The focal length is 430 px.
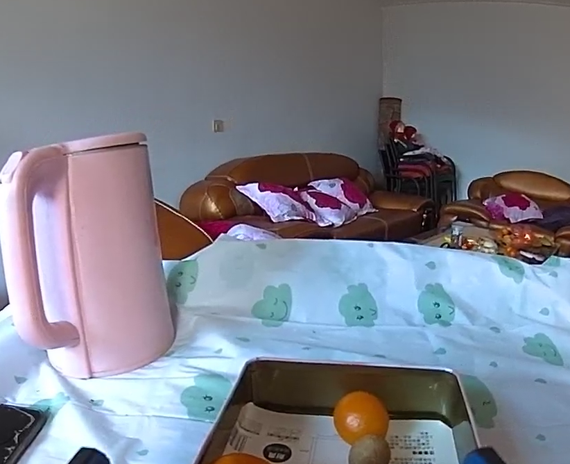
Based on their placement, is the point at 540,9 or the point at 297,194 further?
the point at 540,9

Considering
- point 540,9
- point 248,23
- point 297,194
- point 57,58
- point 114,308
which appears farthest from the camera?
point 540,9

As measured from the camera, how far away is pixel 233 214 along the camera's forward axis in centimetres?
262.3

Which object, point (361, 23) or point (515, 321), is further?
point (361, 23)

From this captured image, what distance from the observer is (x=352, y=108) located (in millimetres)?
4301

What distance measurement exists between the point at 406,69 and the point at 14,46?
13.136 feet

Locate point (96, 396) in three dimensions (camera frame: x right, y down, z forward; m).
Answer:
(-0.161, 0.131, 0.311)

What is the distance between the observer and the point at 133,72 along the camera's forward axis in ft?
8.047

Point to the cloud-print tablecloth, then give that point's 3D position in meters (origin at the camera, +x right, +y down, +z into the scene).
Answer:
[367,307], at (0.093, 0.083, 0.468)

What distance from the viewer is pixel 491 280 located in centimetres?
47.3

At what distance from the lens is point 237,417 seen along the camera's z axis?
0.265 metres

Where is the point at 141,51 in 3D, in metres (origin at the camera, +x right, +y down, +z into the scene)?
(-0.901, -1.213, 2.472)

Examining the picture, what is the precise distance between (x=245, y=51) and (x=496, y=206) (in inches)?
94.79

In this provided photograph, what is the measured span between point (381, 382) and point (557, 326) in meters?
0.302

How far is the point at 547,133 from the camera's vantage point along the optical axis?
3691 millimetres

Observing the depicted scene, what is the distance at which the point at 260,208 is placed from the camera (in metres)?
2.676

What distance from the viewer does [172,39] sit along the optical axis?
103.81 inches

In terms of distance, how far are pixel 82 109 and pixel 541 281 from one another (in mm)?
2449

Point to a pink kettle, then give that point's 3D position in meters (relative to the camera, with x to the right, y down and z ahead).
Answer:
(89,258), at (-0.165, 0.016, 0.334)
